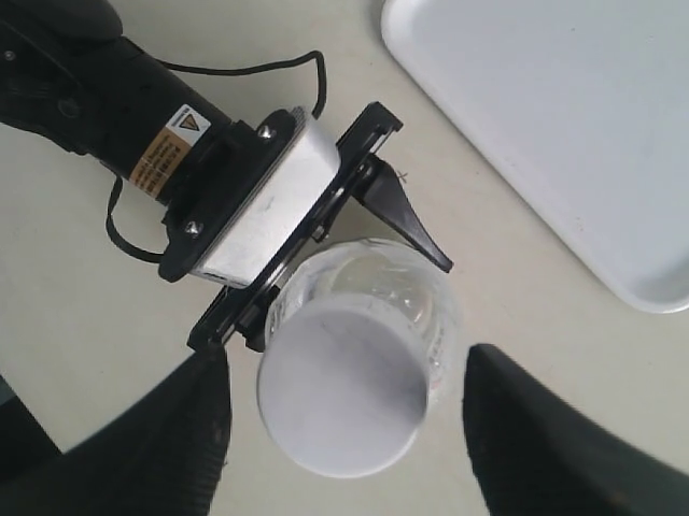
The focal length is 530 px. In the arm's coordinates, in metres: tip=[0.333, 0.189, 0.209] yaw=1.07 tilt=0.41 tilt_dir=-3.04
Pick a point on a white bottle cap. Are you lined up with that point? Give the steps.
White bottle cap: pixel (342, 389)
Spot straight below the gripper: (350, 386)
Error right in the picture ≈ 0.000 m
Error up in the picture ≈ 0.001 m
Picture right, in the arm's axes = (cos(yaw), sin(yaw)) = (cos(1.07), sin(1.07)) = (0.480, 0.877)
Picture up, in the arm's axes = (-sin(yaw), cos(yaw)) = (-0.877, 0.480)
Move = error right × picture right + error up × picture up = 0.000 × (0.480, 0.877) + 0.001 × (-0.877, 0.480) = (-0.001, 0.000) m
Target = tip + move = (0.333, 0.189) + (-0.001, 0.000) = (0.332, 0.189) m
Length of the move = √((-0.001)² + 0.000²) = 0.001 m
Lined up (within 0.02 m)? 0.001 < 0.02, so yes
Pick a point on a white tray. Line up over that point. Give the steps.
White tray: pixel (567, 91)
Spot straight below the gripper: (350, 386)
Error right in the picture ≈ 0.084 m
Error up in the picture ≈ 0.122 m
Picture right, in the arm's axes = (cos(yaw), sin(yaw)) = (cos(1.07), sin(1.07)) = (0.480, 0.877)
Picture up, in the arm's axes = (-sin(yaw), cos(yaw)) = (-0.877, 0.480)
Move = error right × picture right + error up × picture up = 0.084 × (0.480, 0.877) + 0.122 × (-0.877, 0.480) = (-0.067, 0.132) m
Target = tip + move = (0.333, 0.189) + (-0.067, 0.132) = (0.266, 0.321) m
Length of the move = √((-0.067)² + 0.132²) = 0.148 m
Lined up already (within 0.02 m)? 0.148 ≥ 0.02, so no
